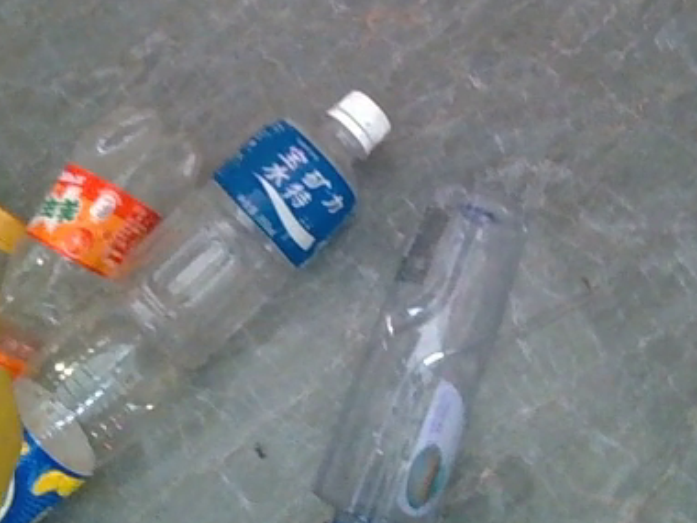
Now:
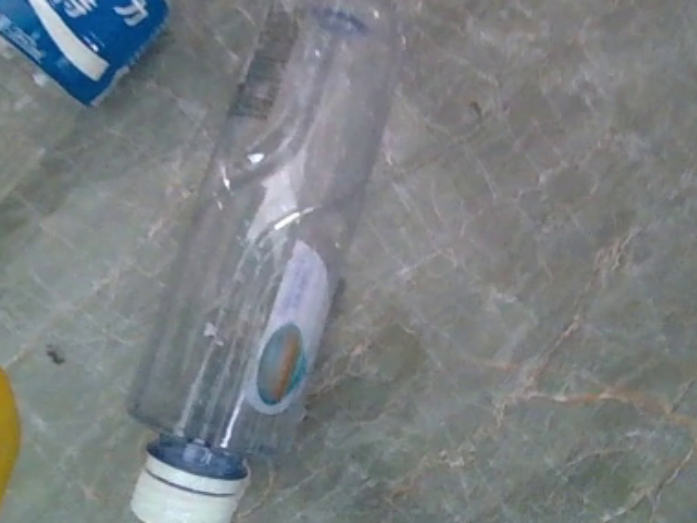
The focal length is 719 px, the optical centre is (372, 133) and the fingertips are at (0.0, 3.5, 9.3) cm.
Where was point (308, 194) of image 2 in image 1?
[450, 340]
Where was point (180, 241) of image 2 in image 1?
[354, 372]
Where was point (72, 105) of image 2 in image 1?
[288, 266]
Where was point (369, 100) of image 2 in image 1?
[500, 271]
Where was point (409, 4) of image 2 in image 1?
[534, 199]
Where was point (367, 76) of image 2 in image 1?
[499, 253]
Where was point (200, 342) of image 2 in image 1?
[366, 450]
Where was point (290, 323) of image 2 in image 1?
[433, 444]
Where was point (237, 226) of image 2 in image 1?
[396, 363]
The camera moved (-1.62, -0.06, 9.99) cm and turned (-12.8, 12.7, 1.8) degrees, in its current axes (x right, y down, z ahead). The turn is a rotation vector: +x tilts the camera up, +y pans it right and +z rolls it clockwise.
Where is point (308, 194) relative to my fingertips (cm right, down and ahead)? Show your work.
Same point in image 1: (450, 340)
Lens distortion: small, but there's too little parallax to triangulate reliably
Depth by eye ≈ 25.2 cm
Right of the camera = (x − centre x) × depth ÷ focal length = (308 − 372) × 25.2 ÷ 719 = -2.2 cm
Down from the camera = (y − centre y) × depth ÷ focal length = (194 − 133) × 25.2 ÷ 719 = 2.1 cm
From the fingertips = (right, down, depth) − fingertips = (-2.2, 2.1, 25.2) − (0.0, 3.5, 9.3) = (-2.2, -1.4, 15.9) cm
Between the fingers? no
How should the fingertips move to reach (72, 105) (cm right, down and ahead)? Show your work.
Same point in image 1: (288, 266)
Lens distortion: small
With the camera's turn undone = (288, 266) rotated by (12.8, -12.7, -1.8) degrees = (124, 111)
Parallax in x = 124 − 72 = 52 px
Pixels from centre = 124 − 372 = -248 px
Depth = (focal length × move right − pixels from centre × move ahead) ÷ parallax = (719 × (-1.62) − (-248) × 9.99) ÷ 52 = (-1164.78 − (-2477.52)) ÷ 52 = 1312.74 ÷ 52 = 25.2 cm
Right of the camera = (x − centre x) × depth ÷ focal length = (72 − 372) × 25.2 ÷ 719 = -10.5 cm
Down from the camera = (y − centre y) × depth ÷ focal length = (105 − 133) × 25.2 ÷ 719 = -1.0 cm
From the fingertips = (right, down, depth) − fingertips = (-10.5, -1.0, 25.2) − (0.0, 3.5, 9.3) = (-10.5, -4.5, 15.9) cm
Between the fingers? no
